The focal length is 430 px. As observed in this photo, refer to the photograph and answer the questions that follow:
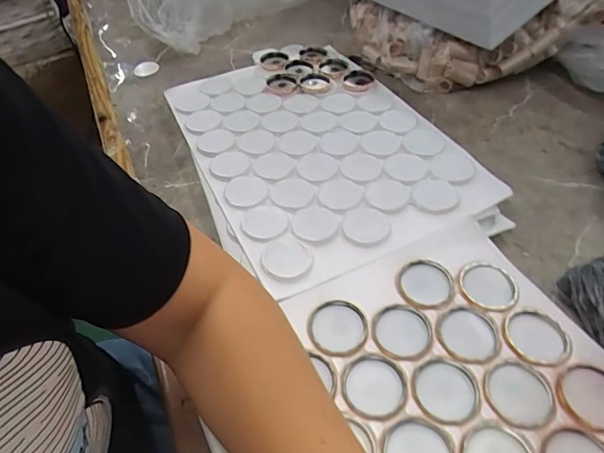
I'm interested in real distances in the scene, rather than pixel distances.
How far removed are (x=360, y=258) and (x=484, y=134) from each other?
1.053 feet

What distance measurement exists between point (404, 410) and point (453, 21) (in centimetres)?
54.4

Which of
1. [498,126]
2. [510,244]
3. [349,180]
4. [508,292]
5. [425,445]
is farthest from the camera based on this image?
[498,126]

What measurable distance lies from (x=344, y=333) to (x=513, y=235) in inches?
9.58

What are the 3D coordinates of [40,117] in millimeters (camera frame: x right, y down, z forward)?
(-124, -51, 202)

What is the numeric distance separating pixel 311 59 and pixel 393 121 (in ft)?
0.710

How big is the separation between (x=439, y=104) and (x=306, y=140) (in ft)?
0.772

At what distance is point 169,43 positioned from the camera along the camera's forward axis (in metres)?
0.773

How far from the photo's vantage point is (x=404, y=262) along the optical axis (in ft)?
1.352

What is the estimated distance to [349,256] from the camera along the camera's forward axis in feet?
1.427

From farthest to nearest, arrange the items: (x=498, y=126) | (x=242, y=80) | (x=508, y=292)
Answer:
(x=242, y=80)
(x=498, y=126)
(x=508, y=292)

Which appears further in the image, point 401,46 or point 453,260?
point 401,46

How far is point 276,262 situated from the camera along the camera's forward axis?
42.9 centimetres

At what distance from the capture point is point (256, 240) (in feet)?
1.487

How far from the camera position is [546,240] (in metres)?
0.472

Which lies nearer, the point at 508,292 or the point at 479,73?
the point at 508,292

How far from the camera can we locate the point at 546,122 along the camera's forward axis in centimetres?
60.0

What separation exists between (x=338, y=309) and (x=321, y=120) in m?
0.319

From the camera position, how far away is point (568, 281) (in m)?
0.400

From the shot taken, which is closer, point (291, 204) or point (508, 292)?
point (508, 292)

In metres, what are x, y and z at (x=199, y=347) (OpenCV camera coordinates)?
(-0.063, 0.074, 0.260)

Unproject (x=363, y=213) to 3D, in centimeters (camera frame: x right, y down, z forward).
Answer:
(6.9, -1.5, 48.1)

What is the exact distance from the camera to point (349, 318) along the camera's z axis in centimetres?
37.5
